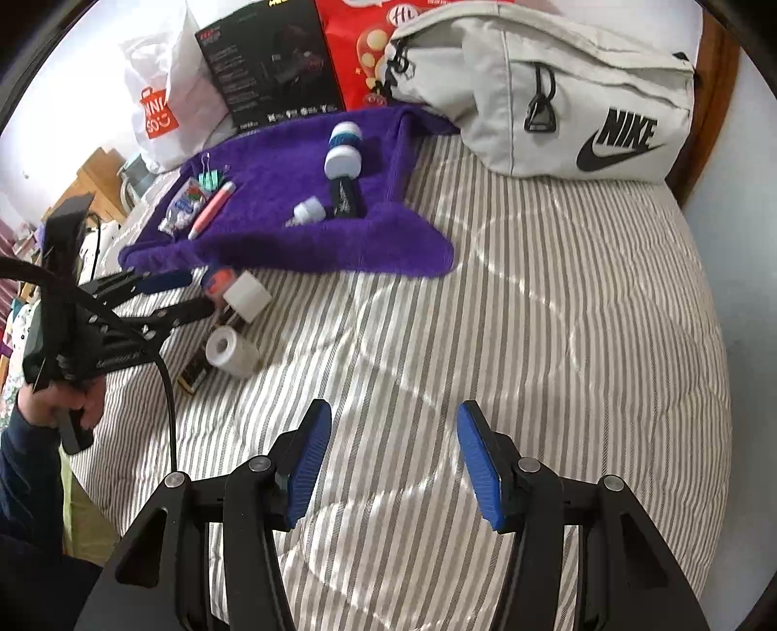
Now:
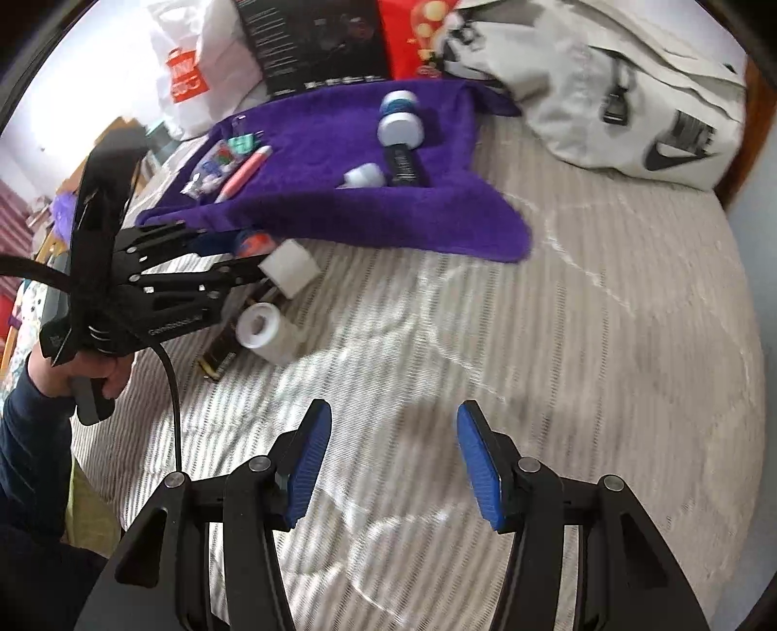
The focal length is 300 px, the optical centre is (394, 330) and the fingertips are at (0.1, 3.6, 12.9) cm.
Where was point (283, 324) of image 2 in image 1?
[241, 344]
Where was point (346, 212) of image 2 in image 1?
[288, 248]
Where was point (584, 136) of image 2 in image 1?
[511, 149]
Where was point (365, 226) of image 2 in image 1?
[308, 256]
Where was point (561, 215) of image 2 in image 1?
[490, 228]
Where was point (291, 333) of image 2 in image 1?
[251, 351]
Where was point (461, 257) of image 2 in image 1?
[390, 277]
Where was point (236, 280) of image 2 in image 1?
[204, 309]
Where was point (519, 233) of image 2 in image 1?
[443, 252]
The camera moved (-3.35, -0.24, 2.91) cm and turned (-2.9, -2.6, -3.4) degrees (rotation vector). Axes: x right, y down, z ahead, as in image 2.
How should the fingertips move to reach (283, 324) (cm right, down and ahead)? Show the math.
In image 1: (241, 344)
Lens distortion: too large to triangulate
Estimated depth ≈ 16.0 cm
Right of the camera ≈ -6.2 cm
Down from the camera ≈ -0.3 cm
From the fingertips = (right, down, depth) - fingertips = (-6.2, -0.3, 16.0) - (0.1, 3.6, 12.9) = (-6.3, -3.9, 3.1) cm
Between the fingers? no
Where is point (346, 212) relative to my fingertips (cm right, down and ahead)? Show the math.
In image 1: (288, 248)
Lens distortion: too large to triangulate
Estimated depth ≈ 18.6 cm
Right of the camera ≈ -3.2 cm
Down from the camera ≈ -7.8 cm
From the fingertips = (right, down, depth) - fingertips = (-3.2, -7.8, 18.6) - (0.1, 3.6, 12.9) = (-3.3, -11.4, 5.7) cm
Between the fingers? no
